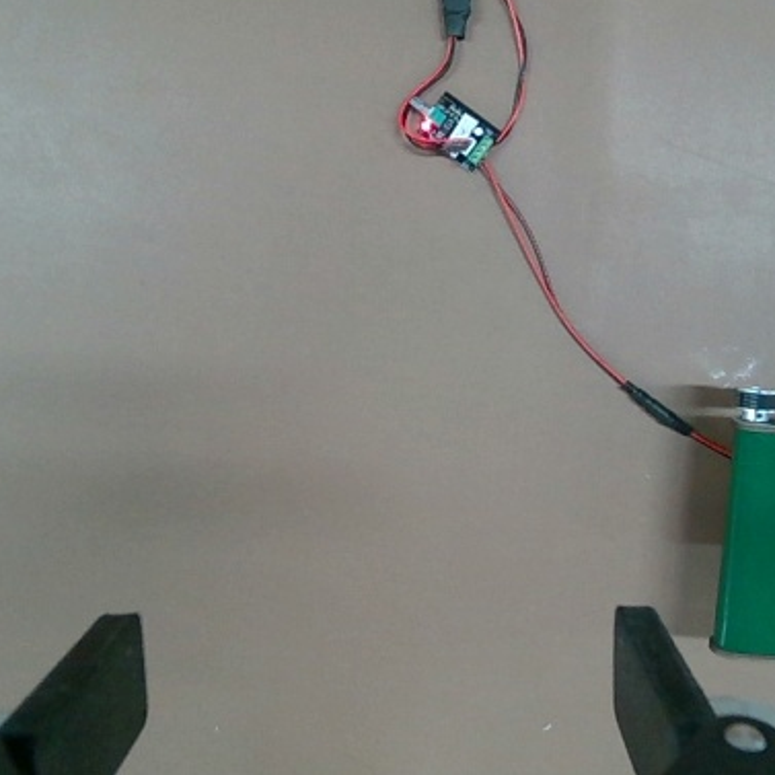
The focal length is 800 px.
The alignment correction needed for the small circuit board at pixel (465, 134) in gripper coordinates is 3.2 centimeters right and 16.2 centimeters up.
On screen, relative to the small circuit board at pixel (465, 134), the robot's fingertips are lower.
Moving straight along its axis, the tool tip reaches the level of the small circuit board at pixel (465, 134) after 40.7 centimeters.
